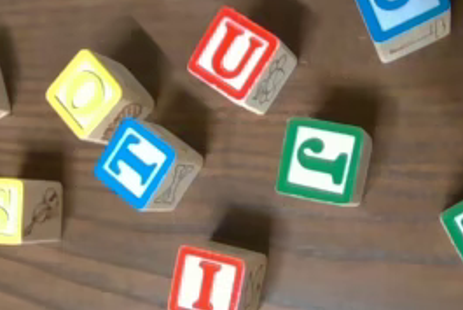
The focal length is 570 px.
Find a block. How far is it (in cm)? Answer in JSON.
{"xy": [243, 63], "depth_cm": 22.6}
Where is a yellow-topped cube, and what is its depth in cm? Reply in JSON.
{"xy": [96, 93], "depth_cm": 24.7}
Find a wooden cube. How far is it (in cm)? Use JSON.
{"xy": [221, 270], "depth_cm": 22.9}
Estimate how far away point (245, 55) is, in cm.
22.6
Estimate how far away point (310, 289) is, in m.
0.249
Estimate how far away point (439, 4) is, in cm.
20.3
